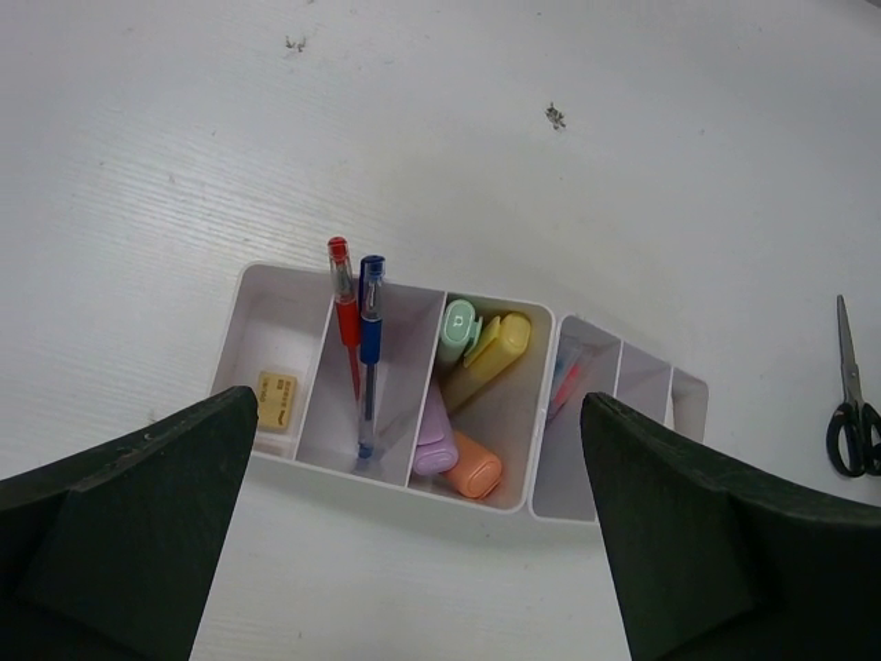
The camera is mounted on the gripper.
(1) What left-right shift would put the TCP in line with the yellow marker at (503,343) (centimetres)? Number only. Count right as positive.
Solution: 4
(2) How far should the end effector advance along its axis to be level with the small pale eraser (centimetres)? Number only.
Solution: 10
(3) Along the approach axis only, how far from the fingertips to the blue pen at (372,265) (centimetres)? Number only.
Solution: 10
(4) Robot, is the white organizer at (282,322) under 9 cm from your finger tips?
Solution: No
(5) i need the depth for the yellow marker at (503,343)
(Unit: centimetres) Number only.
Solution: 25
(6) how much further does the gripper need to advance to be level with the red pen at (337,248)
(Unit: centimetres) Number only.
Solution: 10
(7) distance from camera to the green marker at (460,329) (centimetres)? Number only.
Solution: 25
